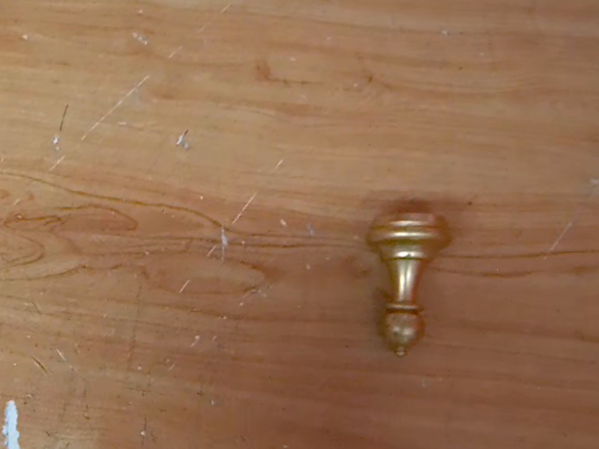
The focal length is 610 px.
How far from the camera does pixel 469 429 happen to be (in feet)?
0.720

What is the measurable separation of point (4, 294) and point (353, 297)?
0.424ft

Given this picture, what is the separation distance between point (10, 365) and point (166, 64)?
0.133 m

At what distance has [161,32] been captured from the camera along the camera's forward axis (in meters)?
0.267

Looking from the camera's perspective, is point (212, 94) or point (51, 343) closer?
point (51, 343)

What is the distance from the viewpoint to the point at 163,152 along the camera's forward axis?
0.246m

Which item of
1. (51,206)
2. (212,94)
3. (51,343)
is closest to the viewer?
(51,343)

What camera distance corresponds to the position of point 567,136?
265 mm

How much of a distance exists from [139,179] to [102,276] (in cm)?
4.0

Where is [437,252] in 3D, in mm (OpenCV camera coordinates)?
(41, 10, 226)

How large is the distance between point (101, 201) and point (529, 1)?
177 millimetres

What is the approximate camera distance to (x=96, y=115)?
0.249 m

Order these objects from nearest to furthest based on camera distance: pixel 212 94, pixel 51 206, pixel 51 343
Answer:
pixel 51 343, pixel 51 206, pixel 212 94

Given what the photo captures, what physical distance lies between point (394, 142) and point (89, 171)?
0.116 meters

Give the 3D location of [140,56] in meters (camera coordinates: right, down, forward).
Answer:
(-0.068, -0.066, 0.262)

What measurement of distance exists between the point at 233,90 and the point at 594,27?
5.15 inches

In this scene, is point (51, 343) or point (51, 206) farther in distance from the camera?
point (51, 206)

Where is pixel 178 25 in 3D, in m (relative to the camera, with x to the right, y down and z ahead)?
(-0.053, -0.078, 0.269)

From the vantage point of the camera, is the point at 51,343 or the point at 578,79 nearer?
the point at 51,343

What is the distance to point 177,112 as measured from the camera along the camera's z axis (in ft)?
0.832

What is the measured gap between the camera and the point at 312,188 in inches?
9.72

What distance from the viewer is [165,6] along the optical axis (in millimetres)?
272

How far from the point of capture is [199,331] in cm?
22.0
